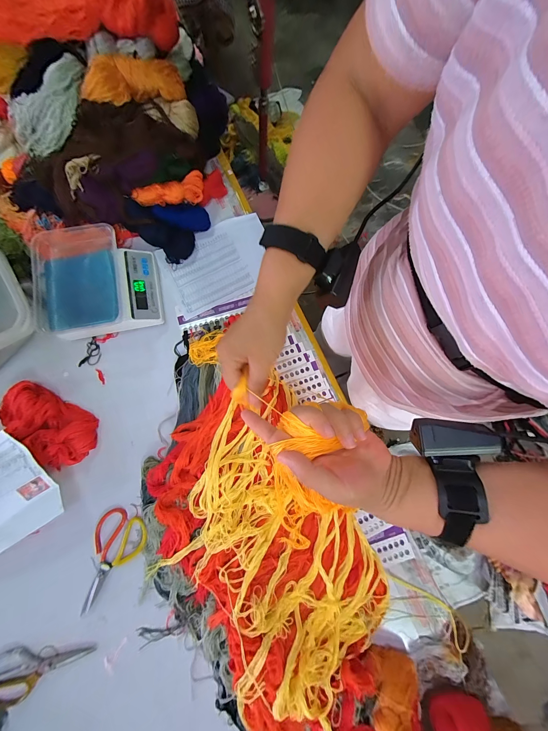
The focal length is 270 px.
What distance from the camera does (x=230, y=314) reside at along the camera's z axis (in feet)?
2.27

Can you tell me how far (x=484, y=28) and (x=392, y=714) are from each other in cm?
86.8

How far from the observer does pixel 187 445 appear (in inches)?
22.41

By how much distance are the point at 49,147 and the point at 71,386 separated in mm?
549

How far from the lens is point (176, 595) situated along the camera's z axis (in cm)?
55.8

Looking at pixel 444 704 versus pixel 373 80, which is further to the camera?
pixel 444 704

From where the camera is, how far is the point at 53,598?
57.7 cm

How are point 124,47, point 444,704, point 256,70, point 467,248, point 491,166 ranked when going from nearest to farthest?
1. point 491,166
2. point 467,248
3. point 444,704
4. point 124,47
5. point 256,70

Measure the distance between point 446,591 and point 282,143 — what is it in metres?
2.27

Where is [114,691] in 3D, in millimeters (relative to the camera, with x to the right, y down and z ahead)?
(-356, 726, 606)

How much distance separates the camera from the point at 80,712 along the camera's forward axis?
0.58 metres

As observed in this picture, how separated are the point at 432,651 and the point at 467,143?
2.787ft

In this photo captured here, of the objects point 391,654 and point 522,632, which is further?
point 522,632

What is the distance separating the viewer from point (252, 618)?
49.5 cm

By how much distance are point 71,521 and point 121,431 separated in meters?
0.21

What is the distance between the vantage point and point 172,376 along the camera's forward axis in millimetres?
670

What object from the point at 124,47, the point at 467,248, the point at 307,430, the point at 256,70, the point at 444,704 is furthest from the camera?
the point at 256,70

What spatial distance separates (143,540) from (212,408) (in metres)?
0.32

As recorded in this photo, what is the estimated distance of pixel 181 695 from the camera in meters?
0.62

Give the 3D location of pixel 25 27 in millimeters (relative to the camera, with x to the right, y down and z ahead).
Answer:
(-508, -691, 557)

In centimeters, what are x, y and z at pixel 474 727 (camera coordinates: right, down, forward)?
(36.4, 65.7, 49.4)

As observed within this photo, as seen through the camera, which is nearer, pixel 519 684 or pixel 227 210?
pixel 227 210

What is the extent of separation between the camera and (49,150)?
0.62m
